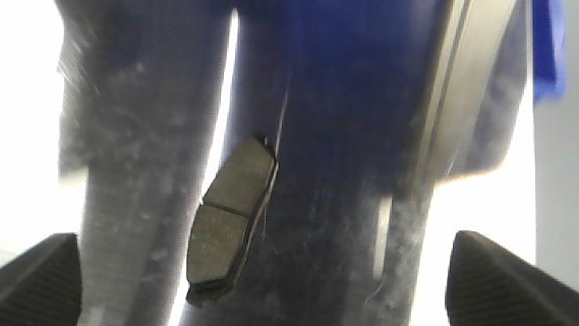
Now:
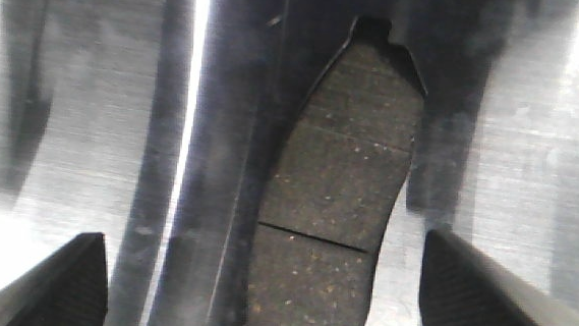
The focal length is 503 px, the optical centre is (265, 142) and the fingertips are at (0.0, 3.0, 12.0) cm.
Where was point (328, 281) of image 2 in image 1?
[227, 225]
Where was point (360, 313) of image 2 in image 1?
[240, 239]
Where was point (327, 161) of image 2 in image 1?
[234, 176]
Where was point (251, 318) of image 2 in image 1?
[190, 242]
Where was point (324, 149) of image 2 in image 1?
[233, 171]
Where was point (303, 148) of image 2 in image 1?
[225, 172]
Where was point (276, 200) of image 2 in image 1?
[210, 191]
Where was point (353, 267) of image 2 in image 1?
[239, 220]
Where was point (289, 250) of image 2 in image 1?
[212, 212]
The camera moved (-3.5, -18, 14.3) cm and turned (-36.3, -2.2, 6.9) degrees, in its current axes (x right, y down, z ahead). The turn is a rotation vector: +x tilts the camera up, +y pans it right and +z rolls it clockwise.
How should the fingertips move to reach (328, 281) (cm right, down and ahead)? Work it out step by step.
Match in image 1: (227, 225)
Lens distortion: small
Without the rotation = (227, 225) rotated by (36.3, 2.2, -6.9) degrees = (234, -109)
Disparity in y = -109 − 281 = -390 px
Pixels from centre = -109 − 142 = -251 px
Depth = (focal length × move down − pixels from centre × move ahead) ÷ disparity = (503 × (-18) − (-251) × 14.3) ÷ (-390) = (-9054 − (-3589.3)) ÷ (-390) = -5464.7 ÷ (-390) = 14.0 cm
Right of the camera = (x − centre x) × depth ÷ focal length = (328 − 265) × 14.0 ÷ 503 = 1.8 cm
Down from the camera = (y − centre y) × depth ÷ focal length = (281 − 142) × 14.0 ÷ 503 = 3.9 cm
From the fingertips = (right, down, depth) − fingertips = (1.8, 3.9, 14.0) − (0.0, 3.0, 12.0) = (1.8, 0.9, 2.0) cm
Would the fingertips close on that exact spot? maybe
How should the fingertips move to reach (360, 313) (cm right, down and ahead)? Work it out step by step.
Match in image 1: (240, 239)
Lens distortion: small
Without the rotation = (240, 239) rotated by (36.3, 2.2, -6.9) degrees = (251, -94)
Disparity in y = -94 − 313 = -407 px
Pixels from centre = -94 − 142 = -236 px
Depth = (focal length × move down − pixels from centre × move ahead) ÷ disparity = (503 × (-18) − (-236) × 14.3) ÷ (-407) = (-9054 − (-3374.8)) ÷ (-407) = -5679.2 ÷ (-407) = 14.0 cm
Right of the camera = (x − centre x) × depth ÷ focal length = (360 − 265) × 14.0 ÷ 503 = 2.6 cm
Down from the camera = (y − centre y) × depth ÷ focal length = (313 − 142) × 14.0 ÷ 503 = 4.8 cm
From the fingertips = (right, down, depth) − fingertips = (2.6, 4.8, 14.0) − (0.0, 3.0, 12.0) = (2.6, 1.8, 2.0) cm
Would the fingertips close on that exact spot? no
